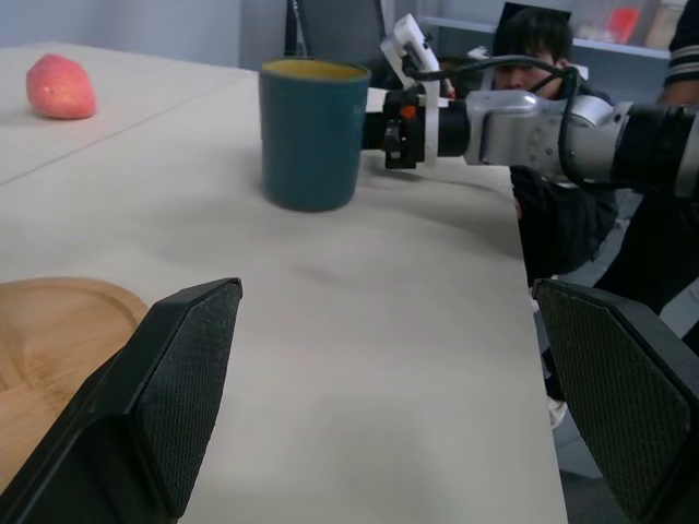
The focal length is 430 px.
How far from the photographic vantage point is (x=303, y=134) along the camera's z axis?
0.299 meters

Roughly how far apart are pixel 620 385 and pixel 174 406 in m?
0.073

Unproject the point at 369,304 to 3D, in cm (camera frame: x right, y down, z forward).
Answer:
(1.2, 2.3, 25.0)

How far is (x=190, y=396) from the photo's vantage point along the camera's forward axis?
7.2 centimetres

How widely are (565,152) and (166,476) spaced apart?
342mm

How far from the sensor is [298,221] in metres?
0.318

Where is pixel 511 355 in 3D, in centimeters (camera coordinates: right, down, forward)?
(8.7, 4.9, 22.9)

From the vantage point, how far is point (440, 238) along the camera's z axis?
318 mm

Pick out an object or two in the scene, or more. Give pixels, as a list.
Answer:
- person [563, 224]

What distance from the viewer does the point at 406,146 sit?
36.2 cm

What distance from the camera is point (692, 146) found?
11.23 inches

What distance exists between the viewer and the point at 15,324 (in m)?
0.200

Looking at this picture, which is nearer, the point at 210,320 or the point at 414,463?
the point at 210,320

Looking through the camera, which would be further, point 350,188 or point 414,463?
point 350,188

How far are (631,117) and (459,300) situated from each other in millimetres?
191

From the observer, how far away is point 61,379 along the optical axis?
0.587 feet

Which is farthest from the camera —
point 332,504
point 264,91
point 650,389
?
point 264,91

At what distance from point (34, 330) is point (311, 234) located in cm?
17.0
